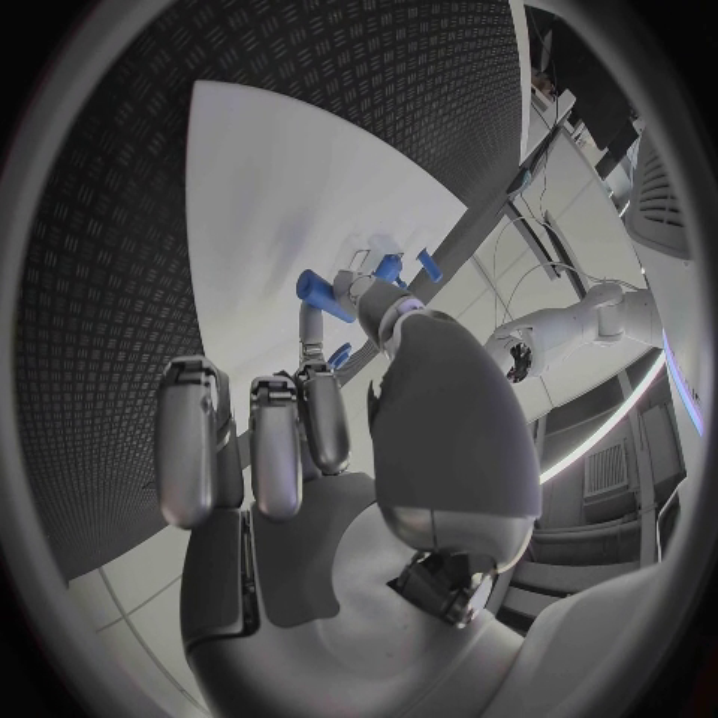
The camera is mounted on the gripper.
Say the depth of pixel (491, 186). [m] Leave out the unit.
0.298
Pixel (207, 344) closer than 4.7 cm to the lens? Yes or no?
No.
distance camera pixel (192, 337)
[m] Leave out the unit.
0.107
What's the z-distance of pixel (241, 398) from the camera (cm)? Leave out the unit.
21.1
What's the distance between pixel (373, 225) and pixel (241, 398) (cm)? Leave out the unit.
20.3
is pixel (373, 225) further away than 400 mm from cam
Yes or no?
No.
